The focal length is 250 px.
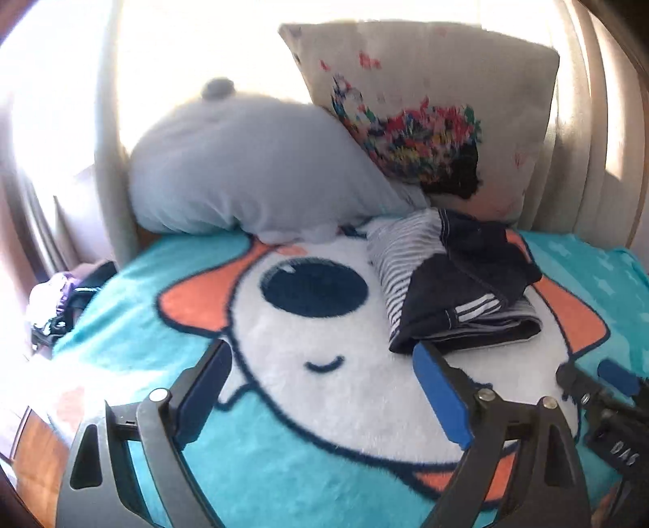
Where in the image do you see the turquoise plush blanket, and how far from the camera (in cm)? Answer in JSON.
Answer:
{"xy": [284, 459], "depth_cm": 10.9}

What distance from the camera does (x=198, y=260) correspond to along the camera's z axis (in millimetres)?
274

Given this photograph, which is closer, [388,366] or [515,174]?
[388,366]

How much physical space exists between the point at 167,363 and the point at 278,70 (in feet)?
1.224

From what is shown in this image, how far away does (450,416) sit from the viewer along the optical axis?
0.067m

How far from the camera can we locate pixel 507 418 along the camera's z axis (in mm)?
52

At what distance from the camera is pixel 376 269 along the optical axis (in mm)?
245

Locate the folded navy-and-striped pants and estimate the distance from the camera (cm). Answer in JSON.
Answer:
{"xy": [454, 293], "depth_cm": 15.6}

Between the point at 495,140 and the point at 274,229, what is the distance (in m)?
0.308

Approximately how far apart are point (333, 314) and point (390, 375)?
0.072 m

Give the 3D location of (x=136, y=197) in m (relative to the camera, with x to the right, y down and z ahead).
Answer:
(-0.274, -0.109, 0.281)

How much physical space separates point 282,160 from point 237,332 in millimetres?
189

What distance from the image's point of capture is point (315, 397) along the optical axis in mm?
141

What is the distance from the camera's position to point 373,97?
235 mm

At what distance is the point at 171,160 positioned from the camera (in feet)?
0.823

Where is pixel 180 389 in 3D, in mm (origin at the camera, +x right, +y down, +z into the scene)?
(-49, 40, 69)

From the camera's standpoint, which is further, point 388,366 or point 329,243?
point 329,243

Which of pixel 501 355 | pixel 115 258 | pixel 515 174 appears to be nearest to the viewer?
pixel 501 355

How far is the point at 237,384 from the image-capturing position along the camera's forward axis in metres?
0.149
